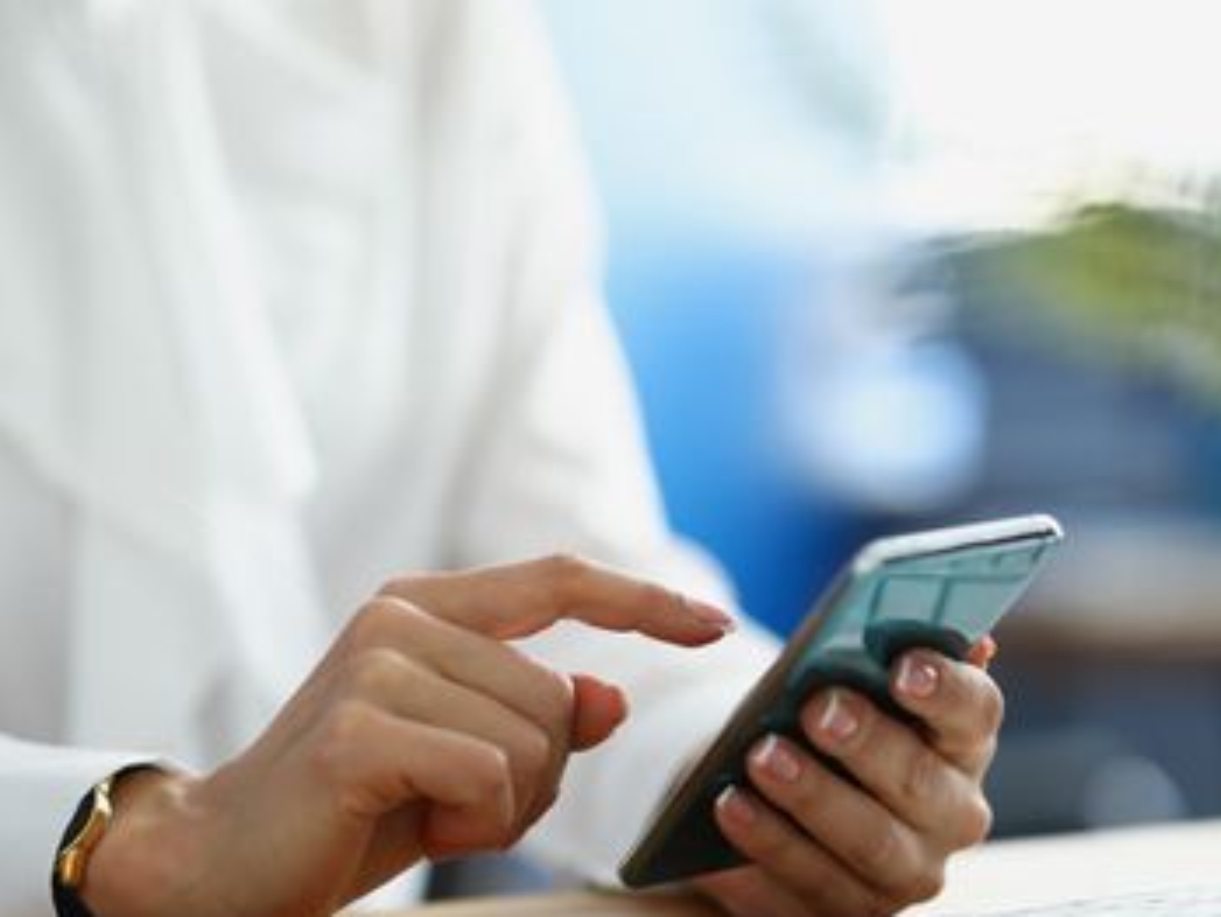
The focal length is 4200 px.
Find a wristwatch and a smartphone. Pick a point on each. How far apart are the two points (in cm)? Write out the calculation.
Wristwatch: at (82, 859), depth: about 108.2 cm
Smartphone: at (848, 656), depth: about 104.2 cm
Offset across the image: about 20.2 cm
Depth offset = 108.2 - 104.2 = 4.0 cm
Distance = sqrt(offset across the image^2 + depth offset^2) = sqrt(20.2^2 + 4.0^2) = 20.6 cm
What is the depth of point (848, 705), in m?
1.077
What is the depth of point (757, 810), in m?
1.102
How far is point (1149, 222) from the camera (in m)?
1.410
